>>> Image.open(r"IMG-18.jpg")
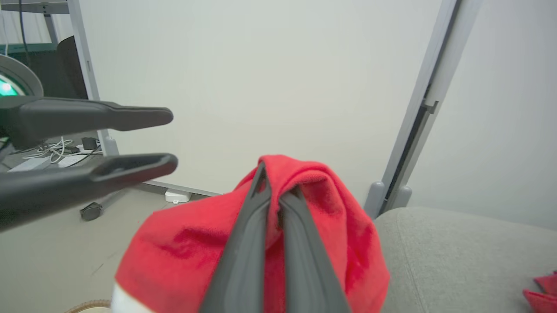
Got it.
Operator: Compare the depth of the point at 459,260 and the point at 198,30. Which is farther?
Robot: the point at 198,30
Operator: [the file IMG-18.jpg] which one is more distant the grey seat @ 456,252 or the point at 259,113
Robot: the point at 259,113
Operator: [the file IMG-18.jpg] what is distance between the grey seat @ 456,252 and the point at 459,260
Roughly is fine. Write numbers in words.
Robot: fifteen millimetres
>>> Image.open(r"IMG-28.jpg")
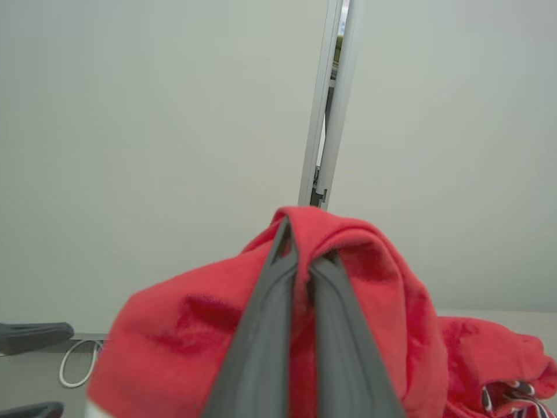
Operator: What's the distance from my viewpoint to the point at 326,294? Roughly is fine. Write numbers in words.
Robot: seventy millimetres
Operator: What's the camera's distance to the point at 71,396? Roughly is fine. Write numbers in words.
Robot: six hundred fifty-seven millimetres
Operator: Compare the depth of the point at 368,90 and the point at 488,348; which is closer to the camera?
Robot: the point at 488,348
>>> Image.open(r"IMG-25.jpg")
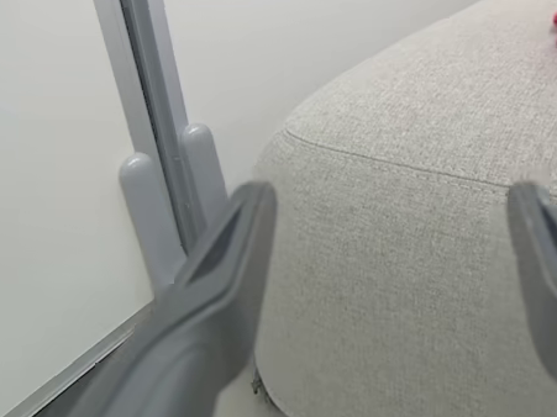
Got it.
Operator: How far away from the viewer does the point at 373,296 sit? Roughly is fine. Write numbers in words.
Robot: three hundred fifty-five millimetres
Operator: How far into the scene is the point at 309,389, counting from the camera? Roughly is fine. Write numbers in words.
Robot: four hundred forty-three millimetres
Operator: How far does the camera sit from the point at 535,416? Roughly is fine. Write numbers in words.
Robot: three hundred six millimetres
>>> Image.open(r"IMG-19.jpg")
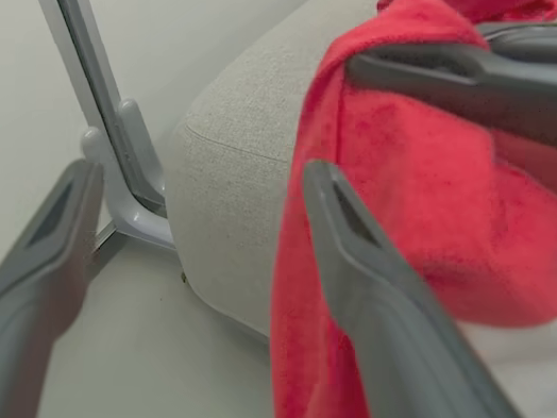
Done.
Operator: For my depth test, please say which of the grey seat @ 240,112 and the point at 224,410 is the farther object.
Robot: the point at 224,410
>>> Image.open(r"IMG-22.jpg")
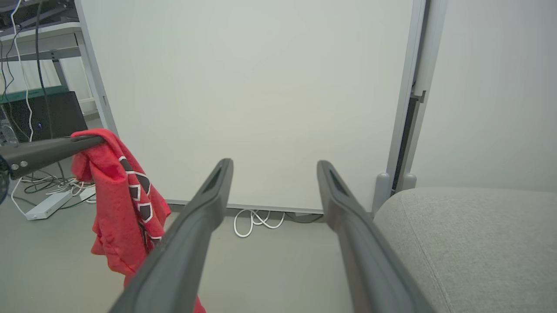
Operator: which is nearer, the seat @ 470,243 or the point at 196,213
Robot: the point at 196,213
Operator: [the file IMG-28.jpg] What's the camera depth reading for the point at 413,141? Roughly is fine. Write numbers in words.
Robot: six hundred seventy millimetres
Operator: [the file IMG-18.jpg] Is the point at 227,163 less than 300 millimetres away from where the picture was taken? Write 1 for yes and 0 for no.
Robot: 0
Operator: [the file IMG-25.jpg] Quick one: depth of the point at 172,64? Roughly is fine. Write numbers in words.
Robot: six hundred fifty-three millimetres
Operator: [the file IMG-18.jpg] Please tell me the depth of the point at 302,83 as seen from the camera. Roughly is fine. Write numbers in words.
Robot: five hundred seventy-six millimetres
